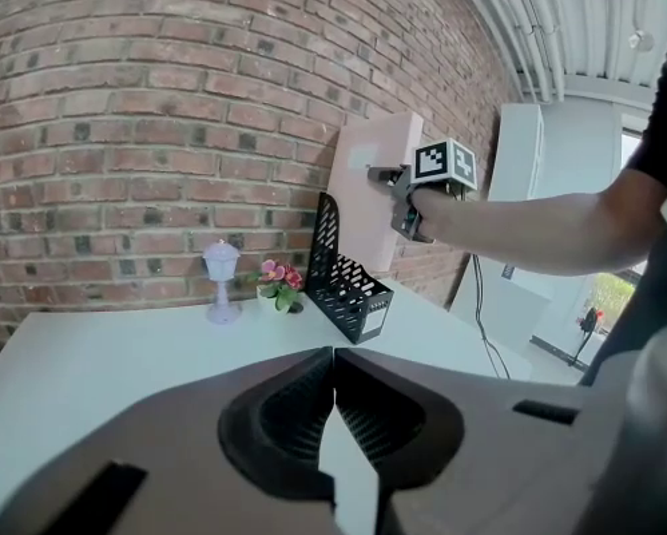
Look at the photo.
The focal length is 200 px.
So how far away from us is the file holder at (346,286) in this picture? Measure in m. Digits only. 0.46
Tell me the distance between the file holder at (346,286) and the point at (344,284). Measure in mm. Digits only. 11
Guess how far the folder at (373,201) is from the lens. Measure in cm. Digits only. 39
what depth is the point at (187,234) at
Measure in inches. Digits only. 15
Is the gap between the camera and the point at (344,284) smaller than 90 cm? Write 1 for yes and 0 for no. 1
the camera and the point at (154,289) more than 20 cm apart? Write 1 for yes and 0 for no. 1
